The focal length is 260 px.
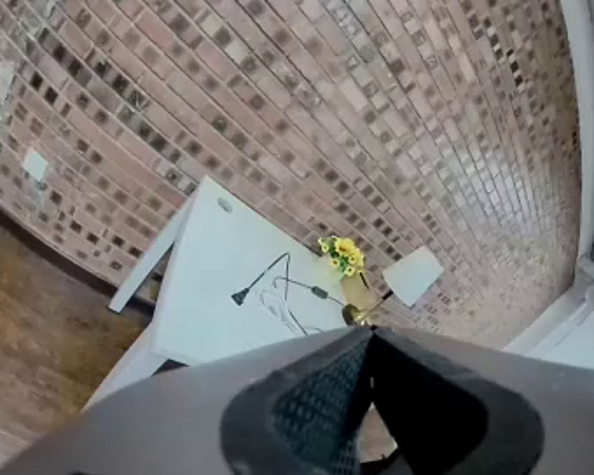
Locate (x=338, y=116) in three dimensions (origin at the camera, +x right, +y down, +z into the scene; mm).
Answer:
(124, -402, 807)

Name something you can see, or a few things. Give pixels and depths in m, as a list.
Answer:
- distant table (219,285): 0.605 m

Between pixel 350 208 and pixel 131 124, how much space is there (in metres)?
0.823

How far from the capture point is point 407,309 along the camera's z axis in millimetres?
1593

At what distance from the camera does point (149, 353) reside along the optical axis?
1.516 ft

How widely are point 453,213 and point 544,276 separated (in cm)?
192.5

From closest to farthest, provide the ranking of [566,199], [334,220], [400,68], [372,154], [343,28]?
1. [343,28]
2. [400,68]
3. [372,154]
4. [334,220]
5. [566,199]

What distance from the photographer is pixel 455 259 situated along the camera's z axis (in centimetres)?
138.1

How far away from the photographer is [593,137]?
96.3cm

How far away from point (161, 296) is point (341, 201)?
0.719 metres

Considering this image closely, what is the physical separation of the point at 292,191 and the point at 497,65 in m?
0.979

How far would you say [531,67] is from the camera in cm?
70.6

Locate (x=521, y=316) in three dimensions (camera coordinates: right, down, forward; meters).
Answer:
(2.582, 1.070, 2.388)

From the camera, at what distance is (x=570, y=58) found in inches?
26.06

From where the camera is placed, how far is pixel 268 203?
0.978 meters

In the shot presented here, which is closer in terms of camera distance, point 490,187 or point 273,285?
point 273,285

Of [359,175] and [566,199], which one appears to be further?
[566,199]

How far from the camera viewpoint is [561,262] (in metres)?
1.874
